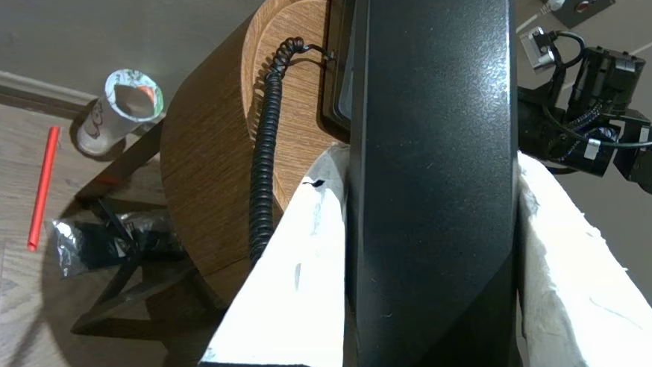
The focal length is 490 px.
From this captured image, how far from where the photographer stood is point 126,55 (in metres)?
0.830

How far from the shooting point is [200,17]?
0.758m

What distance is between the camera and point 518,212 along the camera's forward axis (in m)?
0.091

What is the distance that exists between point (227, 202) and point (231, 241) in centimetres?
3.8

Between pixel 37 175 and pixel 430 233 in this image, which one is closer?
pixel 430 233

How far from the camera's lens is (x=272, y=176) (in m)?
0.418

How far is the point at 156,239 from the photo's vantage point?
0.973 meters

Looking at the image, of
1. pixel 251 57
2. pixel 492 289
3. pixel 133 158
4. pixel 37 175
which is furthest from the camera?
pixel 37 175

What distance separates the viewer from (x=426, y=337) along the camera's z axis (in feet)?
0.291

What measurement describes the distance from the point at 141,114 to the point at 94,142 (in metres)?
0.132

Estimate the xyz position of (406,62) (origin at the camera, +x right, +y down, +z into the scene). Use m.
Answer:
(0.017, -0.024, 0.096)

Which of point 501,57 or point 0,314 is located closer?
point 501,57

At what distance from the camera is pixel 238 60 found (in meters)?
0.448

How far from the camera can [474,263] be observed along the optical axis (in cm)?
8.9

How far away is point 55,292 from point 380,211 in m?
0.914

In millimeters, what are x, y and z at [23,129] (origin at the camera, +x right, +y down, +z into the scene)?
(-528, -95, 917)

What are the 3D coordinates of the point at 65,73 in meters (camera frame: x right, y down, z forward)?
(-0.429, -0.183, 0.860)

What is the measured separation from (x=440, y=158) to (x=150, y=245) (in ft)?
3.084

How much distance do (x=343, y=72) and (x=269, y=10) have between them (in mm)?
101

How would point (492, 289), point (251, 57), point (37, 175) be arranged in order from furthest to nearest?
point (37, 175) → point (251, 57) → point (492, 289)

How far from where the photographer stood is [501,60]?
93 mm

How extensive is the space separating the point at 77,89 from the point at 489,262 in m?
0.960
